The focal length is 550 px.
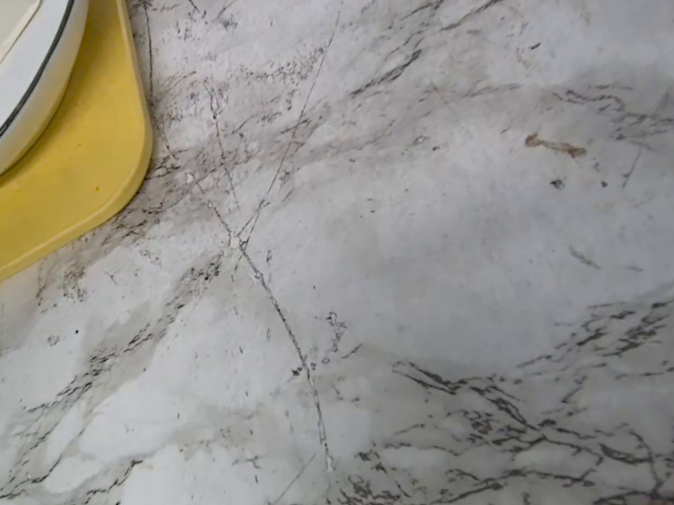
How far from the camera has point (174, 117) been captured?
0.265 m

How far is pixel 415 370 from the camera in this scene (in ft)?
0.609

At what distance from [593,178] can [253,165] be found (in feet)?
0.416

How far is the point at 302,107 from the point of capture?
242 mm

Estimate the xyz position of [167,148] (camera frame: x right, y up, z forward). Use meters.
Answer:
(-0.083, 0.047, 0.259)

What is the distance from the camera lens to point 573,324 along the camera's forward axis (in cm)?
17.8

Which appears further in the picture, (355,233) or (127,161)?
(127,161)

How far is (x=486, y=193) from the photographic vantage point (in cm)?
20.2

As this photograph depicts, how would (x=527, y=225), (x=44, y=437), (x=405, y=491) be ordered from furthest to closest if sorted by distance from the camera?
(x=44, y=437)
(x=527, y=225)
(x=405, y=491)

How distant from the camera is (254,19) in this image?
27.1cm

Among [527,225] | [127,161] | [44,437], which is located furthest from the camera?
[127,161]

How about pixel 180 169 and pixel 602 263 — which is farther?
pixel 180 169

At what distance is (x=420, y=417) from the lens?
0.588ft

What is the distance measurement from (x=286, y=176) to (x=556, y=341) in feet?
0.383

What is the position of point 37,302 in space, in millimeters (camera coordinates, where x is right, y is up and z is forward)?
(-149, -23, 249)

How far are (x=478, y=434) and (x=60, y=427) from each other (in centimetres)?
17.1

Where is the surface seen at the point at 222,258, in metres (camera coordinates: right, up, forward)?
(-0.049, -0.003, 0.225)

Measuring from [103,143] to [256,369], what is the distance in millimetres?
146

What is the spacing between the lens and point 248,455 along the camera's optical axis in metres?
0.190

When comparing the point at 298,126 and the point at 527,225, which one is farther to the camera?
the point at 298,126

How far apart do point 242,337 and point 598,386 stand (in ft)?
0.389

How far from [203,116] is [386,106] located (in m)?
0.089

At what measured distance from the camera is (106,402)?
0.216m
